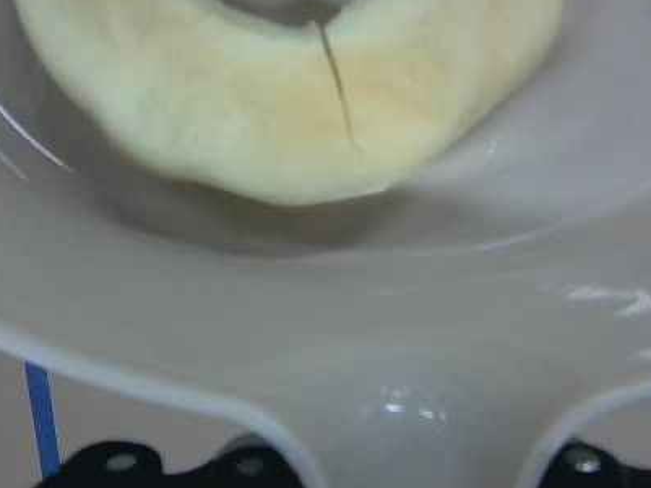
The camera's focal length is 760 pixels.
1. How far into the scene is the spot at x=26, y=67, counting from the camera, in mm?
About 169 mm from the camera.
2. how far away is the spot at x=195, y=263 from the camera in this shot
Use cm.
Maybe 16.9 cm.
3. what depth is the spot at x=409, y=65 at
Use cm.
15.4 cm.
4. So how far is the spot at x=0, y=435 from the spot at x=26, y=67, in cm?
It comes to 20.4 cm.
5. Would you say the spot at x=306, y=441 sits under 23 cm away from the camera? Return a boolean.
True
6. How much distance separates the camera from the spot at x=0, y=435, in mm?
I'd estimate 320 mm.
